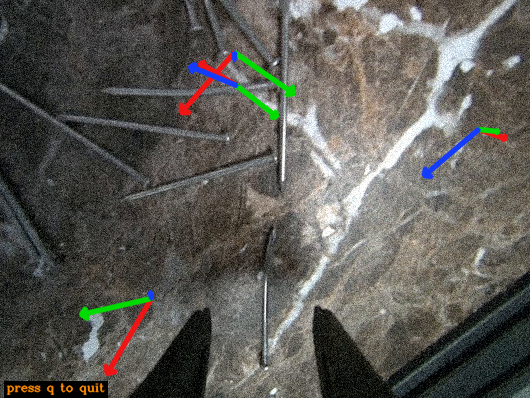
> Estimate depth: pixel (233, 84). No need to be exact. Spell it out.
Four inches.
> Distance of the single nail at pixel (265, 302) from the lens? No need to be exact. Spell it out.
Five inches.
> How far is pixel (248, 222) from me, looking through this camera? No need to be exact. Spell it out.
Four inches.
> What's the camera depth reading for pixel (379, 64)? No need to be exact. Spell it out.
Four inches.
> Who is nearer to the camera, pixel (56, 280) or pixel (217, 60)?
Pixel (217, 60).
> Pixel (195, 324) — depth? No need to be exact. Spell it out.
Three inches.
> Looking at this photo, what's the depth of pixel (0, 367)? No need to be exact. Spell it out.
Five inches.
